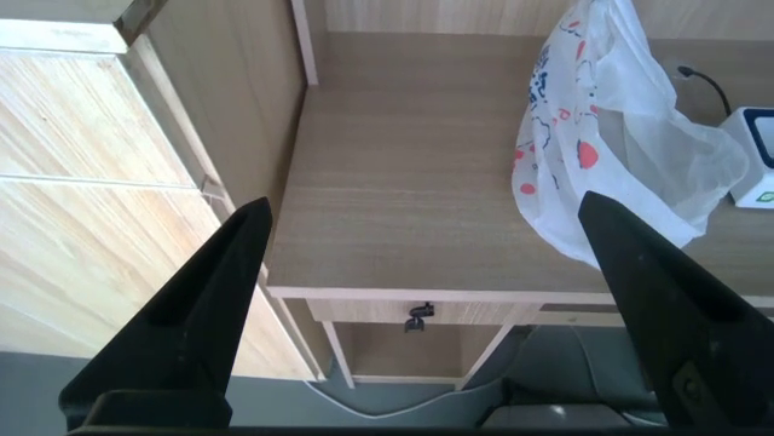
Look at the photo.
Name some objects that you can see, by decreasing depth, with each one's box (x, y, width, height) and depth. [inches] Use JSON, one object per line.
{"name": "white plastic bag", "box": [512, 0, 235, 268], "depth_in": 21.6}
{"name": "light wooden cabinet", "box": [267, 0, 507, 389], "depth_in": 17.9}
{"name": "light wooden cabinet", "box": [0, 0, 330, 380], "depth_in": 11.5}

